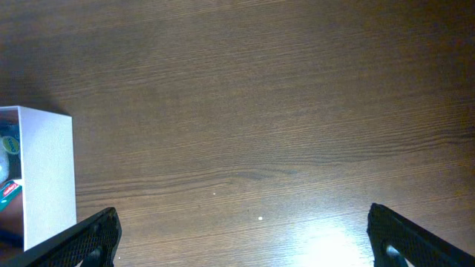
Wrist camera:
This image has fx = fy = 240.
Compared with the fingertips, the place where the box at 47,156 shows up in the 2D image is higher.
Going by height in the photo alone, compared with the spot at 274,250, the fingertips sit higher.
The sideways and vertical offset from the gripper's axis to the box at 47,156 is 245 millimeters to the left and 84 millimeters down.
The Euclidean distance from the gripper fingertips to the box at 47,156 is 324 millimeters.
